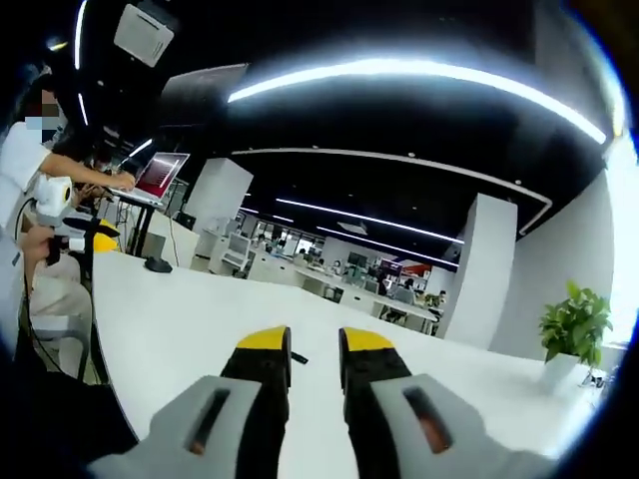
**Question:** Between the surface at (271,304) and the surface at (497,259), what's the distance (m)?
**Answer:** about 3.44 meters

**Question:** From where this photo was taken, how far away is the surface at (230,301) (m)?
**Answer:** about 0.57 meters

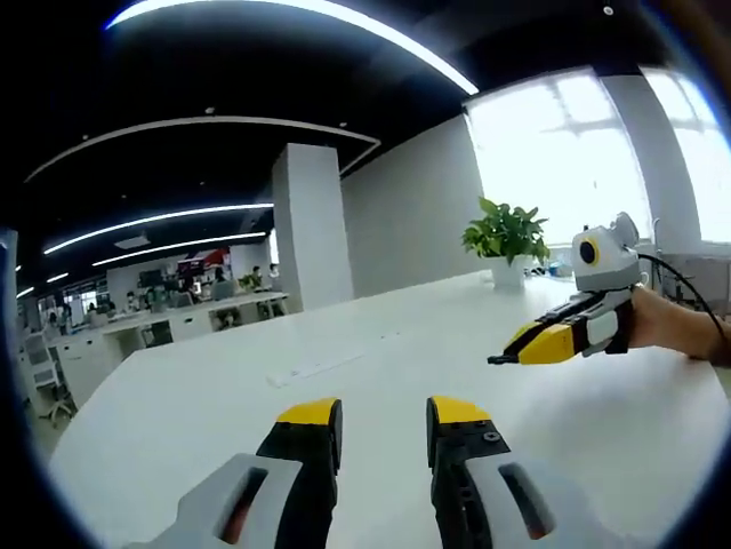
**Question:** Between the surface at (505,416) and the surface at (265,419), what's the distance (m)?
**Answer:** about 0.26 meters

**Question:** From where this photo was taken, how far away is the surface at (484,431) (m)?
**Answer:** about 0.07 meters

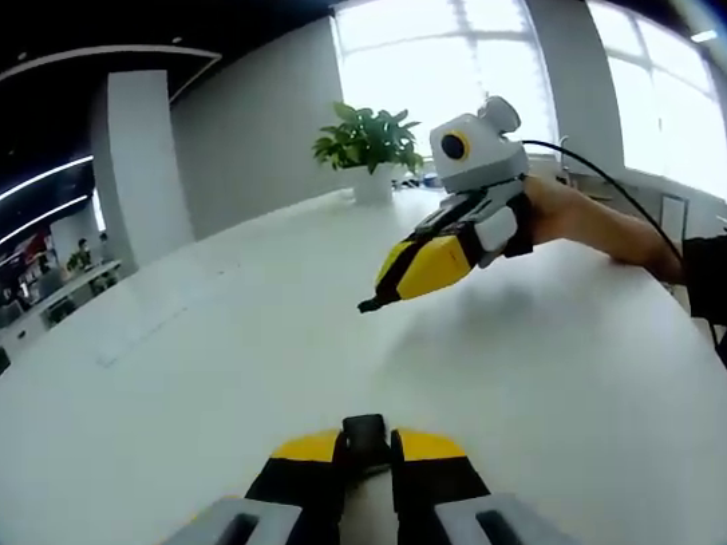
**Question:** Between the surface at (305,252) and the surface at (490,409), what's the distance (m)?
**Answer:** about 0.40 meters

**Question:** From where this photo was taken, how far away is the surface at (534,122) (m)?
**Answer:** about 1.70 meters

